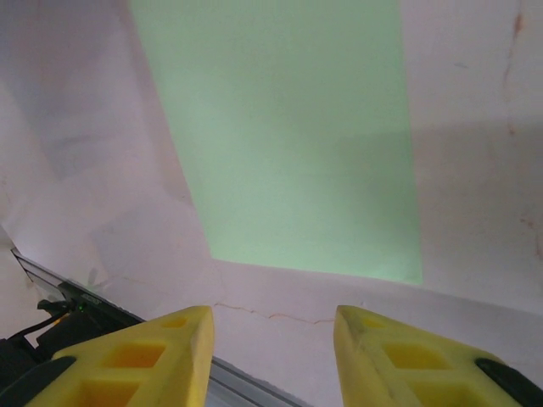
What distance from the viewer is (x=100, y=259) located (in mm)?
317

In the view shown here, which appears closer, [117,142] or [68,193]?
[117,142]

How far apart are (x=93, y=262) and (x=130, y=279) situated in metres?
0.070

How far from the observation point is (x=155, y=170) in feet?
0.596

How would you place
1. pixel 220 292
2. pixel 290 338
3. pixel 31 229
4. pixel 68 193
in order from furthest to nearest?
pixel 31 229 → pixel 68 193 → pixel 220 292 → pixel 290 338

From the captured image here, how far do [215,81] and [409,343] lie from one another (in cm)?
10.6

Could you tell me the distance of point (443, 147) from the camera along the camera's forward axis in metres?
0.090

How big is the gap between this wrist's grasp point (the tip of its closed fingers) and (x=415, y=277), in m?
0.055

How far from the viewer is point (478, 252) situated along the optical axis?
9.8cm

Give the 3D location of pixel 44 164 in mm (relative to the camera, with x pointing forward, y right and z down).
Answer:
(283, -193, -33)

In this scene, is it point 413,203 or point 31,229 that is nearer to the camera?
point 413,203

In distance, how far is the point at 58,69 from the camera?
19.1 centimetres

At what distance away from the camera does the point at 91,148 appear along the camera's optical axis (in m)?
0.215

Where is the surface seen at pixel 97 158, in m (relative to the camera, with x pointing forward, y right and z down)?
(0.216, -0.112, -0.029)

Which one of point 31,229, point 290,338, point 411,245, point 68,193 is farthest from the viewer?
point 31,229

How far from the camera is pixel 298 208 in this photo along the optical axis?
0.435ft

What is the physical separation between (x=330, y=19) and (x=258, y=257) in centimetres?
10.9

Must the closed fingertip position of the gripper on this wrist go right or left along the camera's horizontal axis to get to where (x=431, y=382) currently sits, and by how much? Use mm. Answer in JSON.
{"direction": "right", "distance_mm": 27}

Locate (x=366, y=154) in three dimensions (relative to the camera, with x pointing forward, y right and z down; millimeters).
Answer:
(104, 30, -15)

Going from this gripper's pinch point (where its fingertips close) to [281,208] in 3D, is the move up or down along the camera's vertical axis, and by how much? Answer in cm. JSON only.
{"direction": "up", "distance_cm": 3.2}

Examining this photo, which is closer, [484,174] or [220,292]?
[484,174]

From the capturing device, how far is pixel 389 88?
0.298 ft

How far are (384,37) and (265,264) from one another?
111mm

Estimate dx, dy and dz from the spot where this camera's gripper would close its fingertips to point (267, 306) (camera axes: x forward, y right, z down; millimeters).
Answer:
(87, -3, 22)

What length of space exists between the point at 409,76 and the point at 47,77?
0.215 meters

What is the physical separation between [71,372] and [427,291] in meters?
0.107

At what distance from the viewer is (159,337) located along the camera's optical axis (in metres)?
0.072
